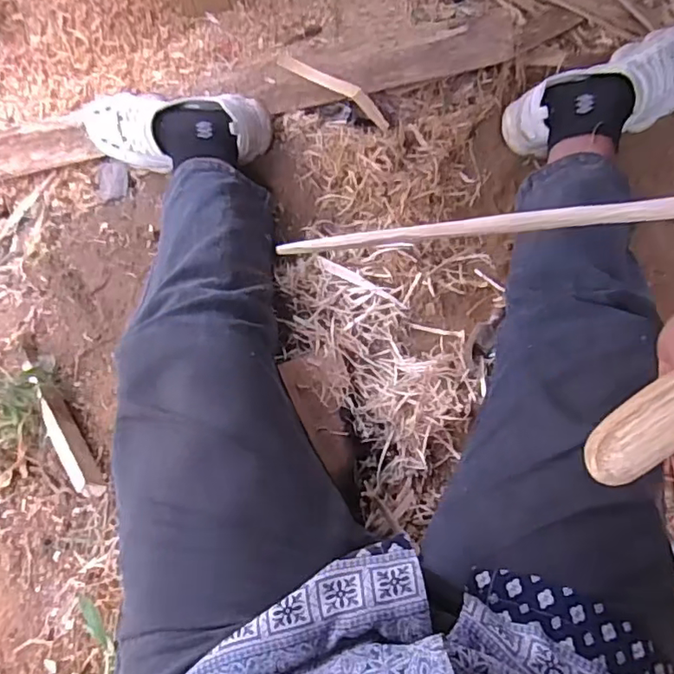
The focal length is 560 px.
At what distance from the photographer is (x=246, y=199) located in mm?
757

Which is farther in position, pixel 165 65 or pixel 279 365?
pixel 165 65

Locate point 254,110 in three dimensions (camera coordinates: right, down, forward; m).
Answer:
(-0.123, -0.335, 0.868)

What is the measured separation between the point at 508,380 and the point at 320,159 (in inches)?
18.86

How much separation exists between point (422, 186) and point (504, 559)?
536mm

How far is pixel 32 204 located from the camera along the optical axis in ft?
3.680

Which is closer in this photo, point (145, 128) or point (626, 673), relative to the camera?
point (626, 673)

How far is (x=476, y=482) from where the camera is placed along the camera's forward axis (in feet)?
1.664

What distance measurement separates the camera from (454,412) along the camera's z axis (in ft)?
2.210

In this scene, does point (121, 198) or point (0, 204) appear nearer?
point (121, 198)

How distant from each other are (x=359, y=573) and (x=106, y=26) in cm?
115.6

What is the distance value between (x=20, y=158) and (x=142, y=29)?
335mm

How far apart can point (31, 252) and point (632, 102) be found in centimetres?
99.2

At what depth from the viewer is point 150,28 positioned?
110.4 cm

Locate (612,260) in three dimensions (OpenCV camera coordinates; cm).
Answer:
(28.9, -8.0, 59.6)

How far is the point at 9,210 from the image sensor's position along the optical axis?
1142 millimetres

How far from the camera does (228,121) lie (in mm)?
833

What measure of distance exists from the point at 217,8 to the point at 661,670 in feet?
3.841

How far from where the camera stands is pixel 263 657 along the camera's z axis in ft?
1.213

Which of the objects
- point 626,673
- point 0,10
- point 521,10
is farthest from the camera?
point 0,10

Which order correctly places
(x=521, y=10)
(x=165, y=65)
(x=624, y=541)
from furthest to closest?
(x=165, y=65)
(x=521, y=10)
(x=624, y=541)

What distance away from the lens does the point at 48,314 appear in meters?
0.927

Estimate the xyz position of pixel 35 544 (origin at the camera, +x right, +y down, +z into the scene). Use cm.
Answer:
(-37.3, 25.8, 68.9)
